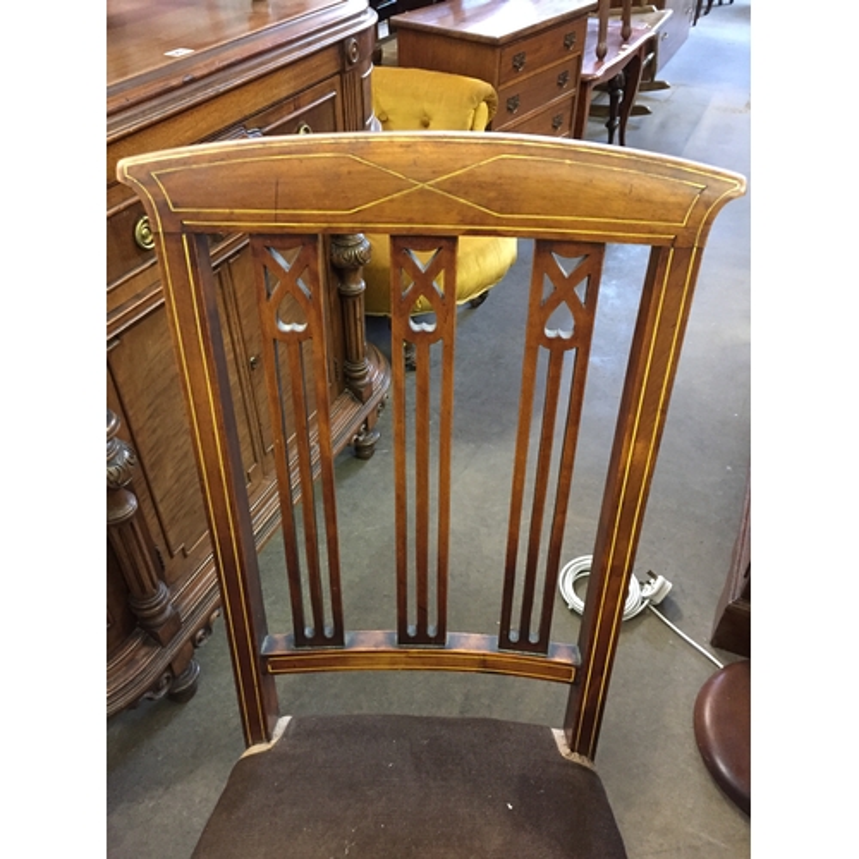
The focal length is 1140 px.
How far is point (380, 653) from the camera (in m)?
1.118
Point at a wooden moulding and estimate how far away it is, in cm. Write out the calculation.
Pixel: (423, 658)
Edges: (261, 655), (578, 662)
Size in pixels = √((578 - 261)² + (662 - 655)²) = 317 px
Physical size ≈ 31.0 cm
Depth = focal length · physical size / size in pixels = 1140 · 31.0 / 317 = 111.5 cm
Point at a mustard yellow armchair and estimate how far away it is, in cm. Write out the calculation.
Pixel: (437, 114)
Edges: (423, 69), (457, 303)
Size in pixels = √((457 - 423)² + (303 - 69)²) = 236 px
Physical size ≈ 44.6 cm
Depth = focal length · physical size / size in pixels = 1140 · 44.6 / 236 = 215.4 cm
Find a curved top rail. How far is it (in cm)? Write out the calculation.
Pixel: (432, 188)
Edges: (117, 172), (741, 193)
Size in pixels = √((741 - 117)² + (193 - 172)²) = 624 px
Physical size ≈ 50.4 cm
Depth = focal length · physical size / size in pixels = 1140 · 50.4 / 624 = 92.1 cm
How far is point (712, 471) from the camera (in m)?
2.007
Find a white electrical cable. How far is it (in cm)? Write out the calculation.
Pixel: (633, 597)
Edges: (560, 571), (722, 665)
Size in pixels = √((722 - 560)² + (665 - 571)²) = 187 px
Physical size ≈ 28.5 cm
Depth = focal length · physical size / size in pixels = 1140 · 28.5 / 187 = 173.7 cm
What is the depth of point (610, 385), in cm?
222.1
